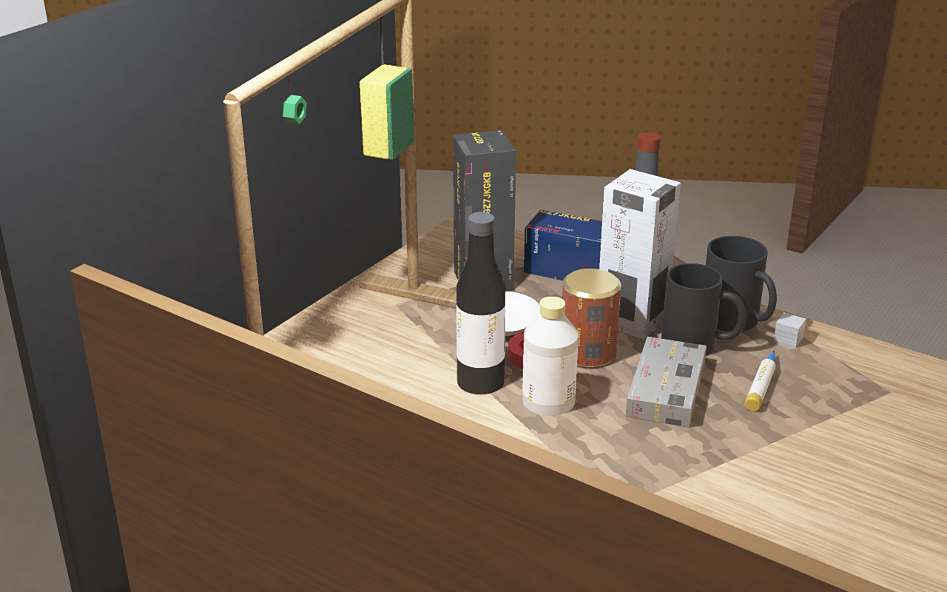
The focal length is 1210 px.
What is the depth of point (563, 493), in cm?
103.8
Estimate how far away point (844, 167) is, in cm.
390.3
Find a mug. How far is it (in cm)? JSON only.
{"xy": [741, 279], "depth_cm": 159.9}
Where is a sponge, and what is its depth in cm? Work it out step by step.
Position in the image: (387, 112)
Edges: (385, 65), (388, 157)
Size in the image = sqrt((388 - 385)**2 + (157 - 65)**2) = 92 px
True size ~ 11.2 cm
Depth = focal length * true size / size in the image = 1210 * 11.2 / 92 = 147.3 cm
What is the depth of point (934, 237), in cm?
388.8
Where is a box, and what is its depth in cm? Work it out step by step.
Position in the image: (484, 193)
Edges: (453, 210), (514, 210)
Size in the image = 514 - 453 = 61 px
True size ~ 8.7 cm
Depth = focal length * true size / size in the image = 1210 * 8.7 / 61 = 172.6 cm
